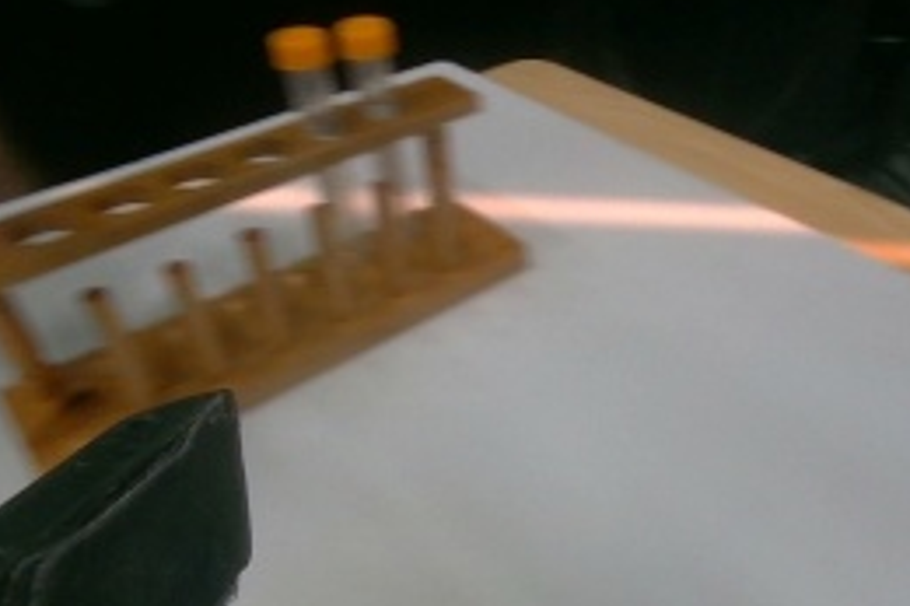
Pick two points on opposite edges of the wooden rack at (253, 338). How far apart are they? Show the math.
Physical span ≈ 19.9 cm
Edge pixels: (2, 352), (457, 200)
Span in pixels = √((457 - 2)² + (352 - 200)²) = 480 px
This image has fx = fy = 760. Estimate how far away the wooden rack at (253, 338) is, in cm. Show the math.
Distance from the camera = focal length · physical span / span in pixels = 760 · 19.9 / 480 = 31.5 cm
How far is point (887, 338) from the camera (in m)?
0.36
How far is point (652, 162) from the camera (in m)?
0.49
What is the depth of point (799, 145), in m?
1.57
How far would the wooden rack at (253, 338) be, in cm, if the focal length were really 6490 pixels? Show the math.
Distance from the camera = focal length · physical span / span in pixels = 6490 · 19.9 / 480 = 269.1 cm
